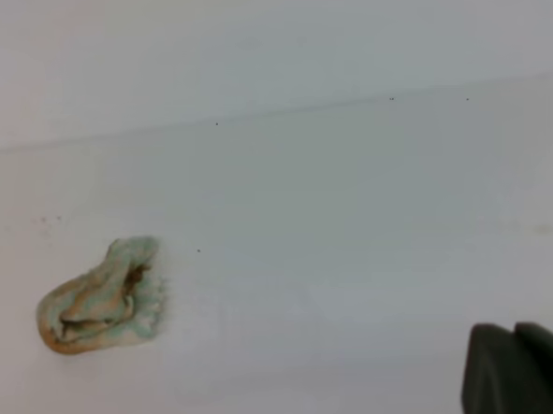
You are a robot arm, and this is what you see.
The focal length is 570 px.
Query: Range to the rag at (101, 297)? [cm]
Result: 32.6
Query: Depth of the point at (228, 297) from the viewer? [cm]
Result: 35.2
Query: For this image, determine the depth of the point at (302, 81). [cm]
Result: 49.9
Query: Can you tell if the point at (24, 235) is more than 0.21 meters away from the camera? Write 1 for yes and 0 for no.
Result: 1
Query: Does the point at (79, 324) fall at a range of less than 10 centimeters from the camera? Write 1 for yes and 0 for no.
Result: 0
